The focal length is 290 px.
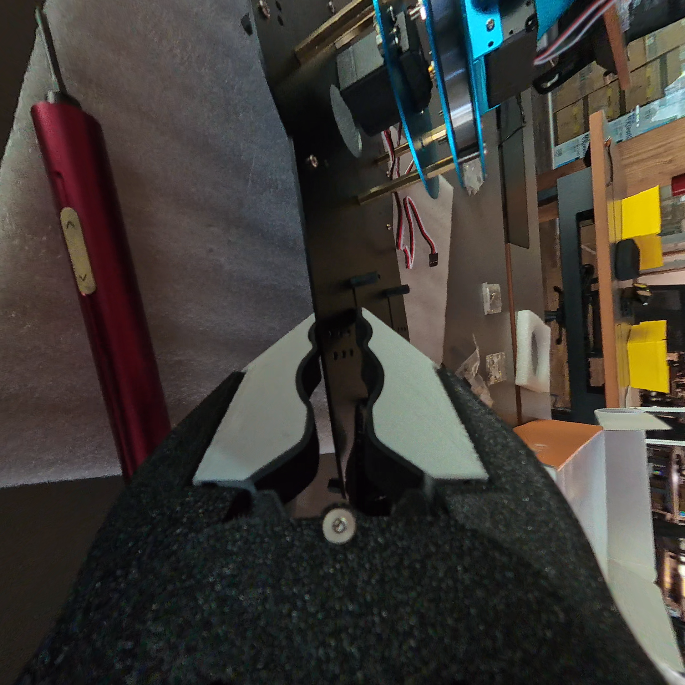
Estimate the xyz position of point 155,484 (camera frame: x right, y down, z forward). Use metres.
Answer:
(-0.040, 0.031, 0.062)

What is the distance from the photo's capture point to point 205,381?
15.0cm

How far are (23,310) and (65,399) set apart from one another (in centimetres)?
3.7

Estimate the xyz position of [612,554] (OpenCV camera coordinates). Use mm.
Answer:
(593, 467, 632)

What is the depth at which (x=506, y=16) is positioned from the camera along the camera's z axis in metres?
0.105

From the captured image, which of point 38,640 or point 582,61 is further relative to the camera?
point 582,61

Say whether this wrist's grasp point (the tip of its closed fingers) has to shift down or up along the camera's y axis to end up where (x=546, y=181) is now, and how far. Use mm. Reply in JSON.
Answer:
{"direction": "up", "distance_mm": 1163}

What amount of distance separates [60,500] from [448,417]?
15.4 cm

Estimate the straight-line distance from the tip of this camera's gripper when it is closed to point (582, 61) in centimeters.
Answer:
245.7

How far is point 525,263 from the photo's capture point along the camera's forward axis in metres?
0.492

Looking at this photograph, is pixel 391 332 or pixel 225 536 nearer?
pixel 225 536

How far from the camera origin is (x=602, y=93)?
295.9cm

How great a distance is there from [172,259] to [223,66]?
116 millimetres

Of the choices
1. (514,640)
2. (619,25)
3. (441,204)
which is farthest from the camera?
(619,25)

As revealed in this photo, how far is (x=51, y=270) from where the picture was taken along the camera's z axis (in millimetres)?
115

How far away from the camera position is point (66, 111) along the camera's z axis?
4.07 inches

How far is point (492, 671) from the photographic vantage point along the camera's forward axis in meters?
0.037

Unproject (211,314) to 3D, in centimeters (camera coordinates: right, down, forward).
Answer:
(-6.9, -1.5, 15.2)

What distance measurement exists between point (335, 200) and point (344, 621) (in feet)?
0.461

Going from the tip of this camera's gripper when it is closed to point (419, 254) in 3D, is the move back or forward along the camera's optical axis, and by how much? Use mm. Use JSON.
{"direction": "forward", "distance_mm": 126}

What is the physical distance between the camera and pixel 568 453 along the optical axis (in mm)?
303

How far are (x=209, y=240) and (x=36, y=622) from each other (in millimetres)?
175

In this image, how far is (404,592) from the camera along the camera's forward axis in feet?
0.143

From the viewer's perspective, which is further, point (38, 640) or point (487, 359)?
point (487, 359)

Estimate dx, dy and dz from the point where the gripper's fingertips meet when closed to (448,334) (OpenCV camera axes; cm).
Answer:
(11.9, 0.7, 16.6)

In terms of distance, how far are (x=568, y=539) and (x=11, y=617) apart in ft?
0.611

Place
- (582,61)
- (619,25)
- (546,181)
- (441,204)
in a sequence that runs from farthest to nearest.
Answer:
(546,181) > (582,61) > (619,25) > (441,204)
